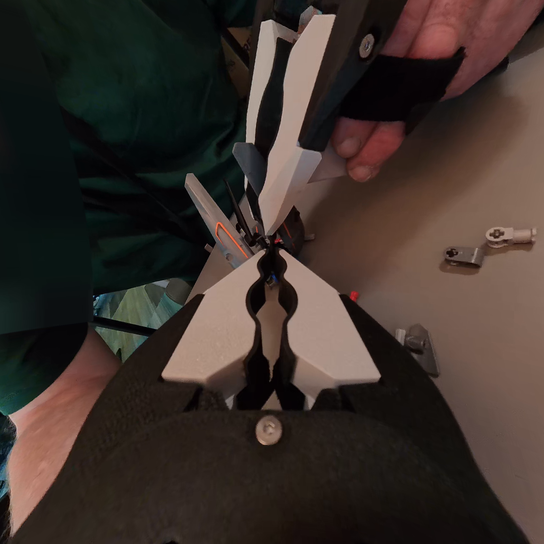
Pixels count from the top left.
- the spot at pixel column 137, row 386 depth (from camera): 6 cm
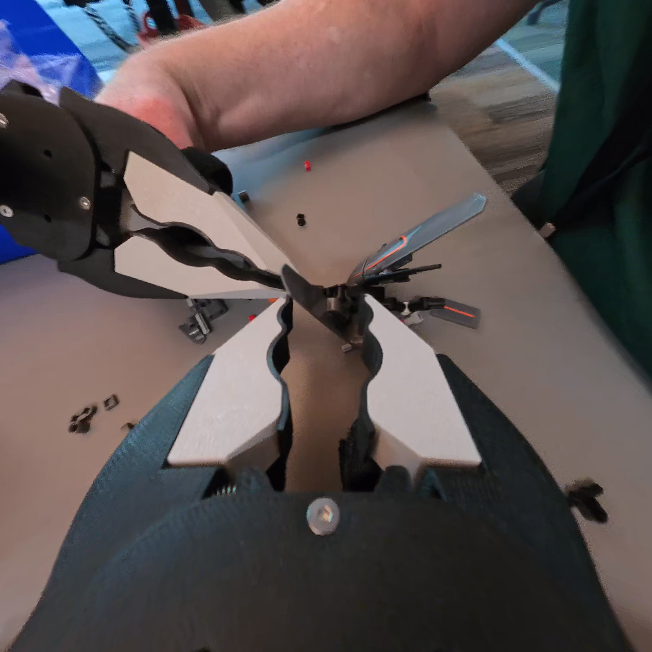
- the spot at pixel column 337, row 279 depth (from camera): 22 cm
